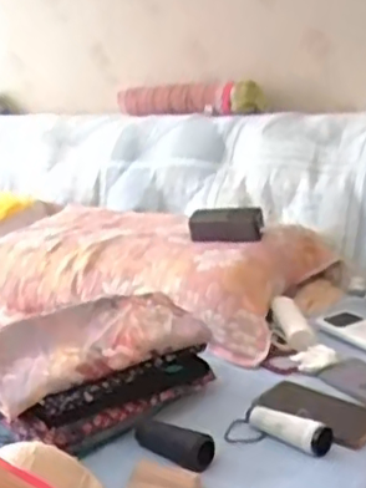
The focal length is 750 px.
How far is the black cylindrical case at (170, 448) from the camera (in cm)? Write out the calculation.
Edge pixels: (134, 432), (214, 456)
Real size ≈ 10.0 cm
Apparent size = sqrt((214 - 134)^2 + (456 - 432)^2) = 84 px
Distance from the camera = focal length * real size / apparent size = 750 * 10.0 / 84 = 89.3 cm
